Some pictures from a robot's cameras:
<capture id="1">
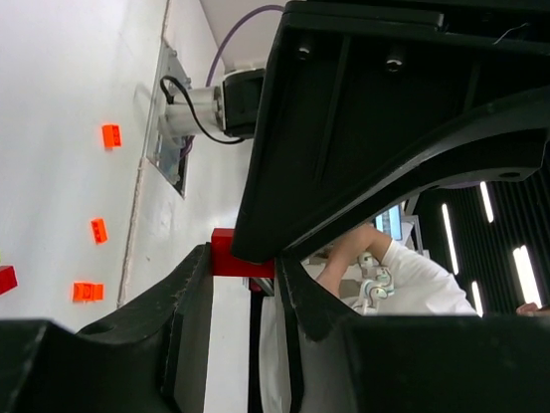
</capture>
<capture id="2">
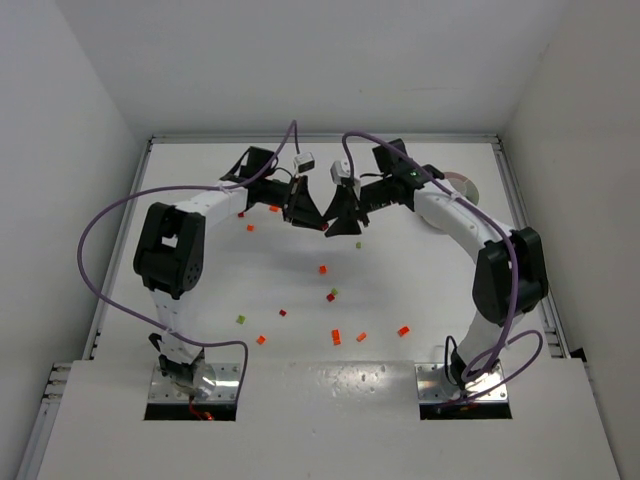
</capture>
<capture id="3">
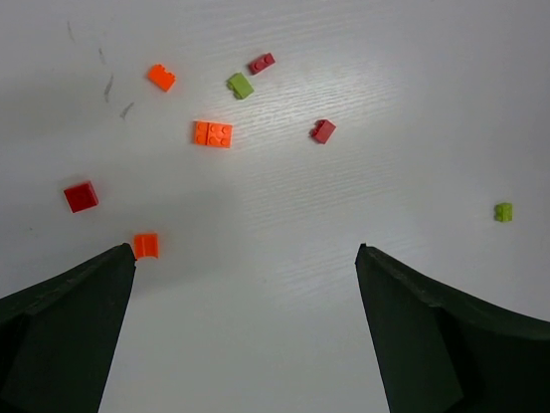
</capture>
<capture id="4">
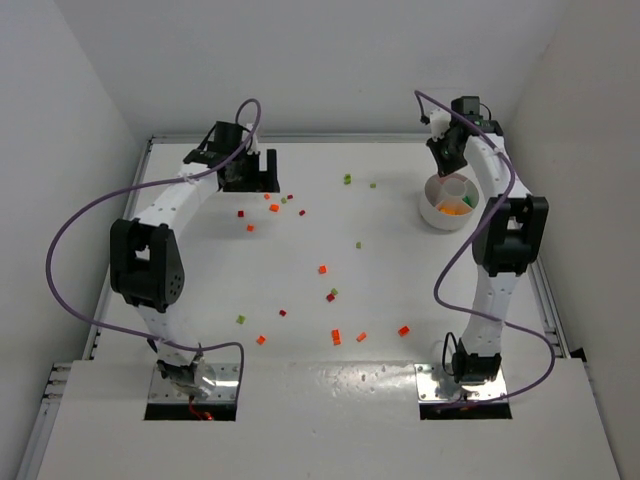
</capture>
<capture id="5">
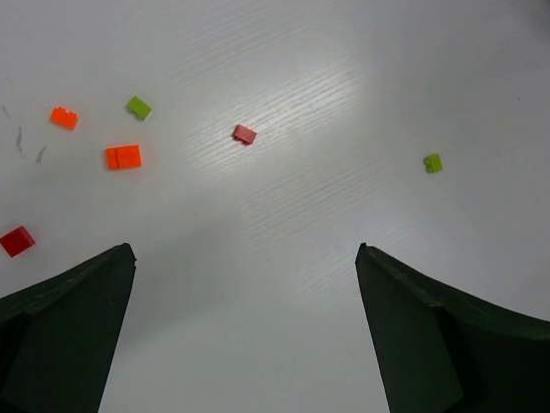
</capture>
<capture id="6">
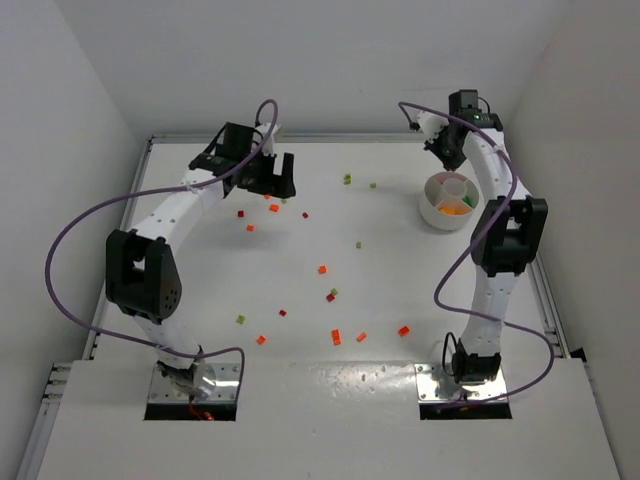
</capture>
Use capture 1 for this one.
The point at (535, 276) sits 342 centimetres from the camera.
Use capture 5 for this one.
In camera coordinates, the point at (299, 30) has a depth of 32 centimetres.
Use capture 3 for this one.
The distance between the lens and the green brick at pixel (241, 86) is 27 centimetres.
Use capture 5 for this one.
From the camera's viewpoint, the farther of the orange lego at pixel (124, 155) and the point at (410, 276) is the orange lego at pixel (124, 155).
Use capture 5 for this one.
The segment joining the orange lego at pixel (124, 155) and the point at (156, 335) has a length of 15 centimetres.
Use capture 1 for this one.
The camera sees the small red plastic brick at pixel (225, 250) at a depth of 14 centimetres.
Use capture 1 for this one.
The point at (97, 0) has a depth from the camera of 41 centimetres.
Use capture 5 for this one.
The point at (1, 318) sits 8 centimetres from the camera.
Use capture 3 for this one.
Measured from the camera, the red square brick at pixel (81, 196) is 25 centimetres away.
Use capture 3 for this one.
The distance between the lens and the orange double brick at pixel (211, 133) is 26 centimetres.
